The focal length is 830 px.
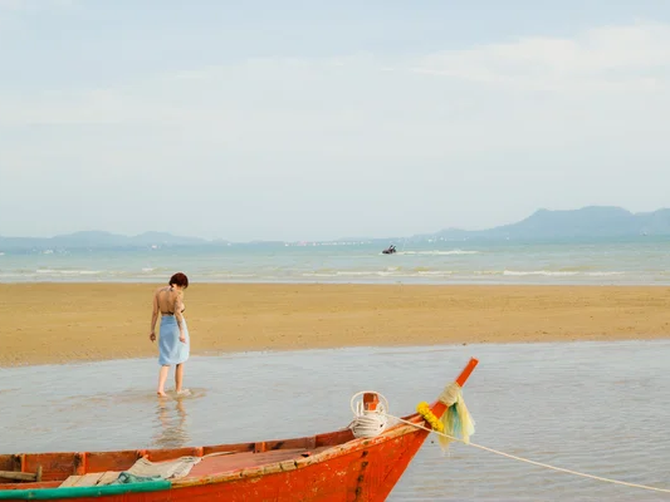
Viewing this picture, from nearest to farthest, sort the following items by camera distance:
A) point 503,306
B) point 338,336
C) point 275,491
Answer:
point 275,491 < point 338,336 < point 503,306

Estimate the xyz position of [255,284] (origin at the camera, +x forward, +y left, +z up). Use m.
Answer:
(38.55, 3.67, -1.54)

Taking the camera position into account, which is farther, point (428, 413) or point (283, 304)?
point (283, 304)

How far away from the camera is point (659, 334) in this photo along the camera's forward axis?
16476mm

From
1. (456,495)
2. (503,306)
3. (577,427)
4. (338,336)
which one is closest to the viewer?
(456,495)

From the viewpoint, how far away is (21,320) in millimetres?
21030

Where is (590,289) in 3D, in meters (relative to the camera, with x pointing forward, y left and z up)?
(28.31, -8.69, -1.31)

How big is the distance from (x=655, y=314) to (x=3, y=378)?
47.2 ft

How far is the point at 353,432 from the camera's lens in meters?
6.27

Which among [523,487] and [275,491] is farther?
[523,487]

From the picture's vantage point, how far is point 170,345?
1116 cm

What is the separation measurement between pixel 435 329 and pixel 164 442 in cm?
998

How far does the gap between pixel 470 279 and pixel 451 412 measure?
33.7m

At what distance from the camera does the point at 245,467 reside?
6.35 meters

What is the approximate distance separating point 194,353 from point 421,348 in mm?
4238

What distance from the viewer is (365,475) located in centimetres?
601

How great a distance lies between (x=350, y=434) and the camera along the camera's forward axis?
659cm

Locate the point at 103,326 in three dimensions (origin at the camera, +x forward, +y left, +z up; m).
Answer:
(19.60, 5.44, -1.79)

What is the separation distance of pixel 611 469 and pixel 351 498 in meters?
2.87

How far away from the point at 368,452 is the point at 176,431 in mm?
3969

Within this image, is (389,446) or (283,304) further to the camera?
(283,304)

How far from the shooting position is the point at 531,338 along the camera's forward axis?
1642 cm

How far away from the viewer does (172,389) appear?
38.7 ft
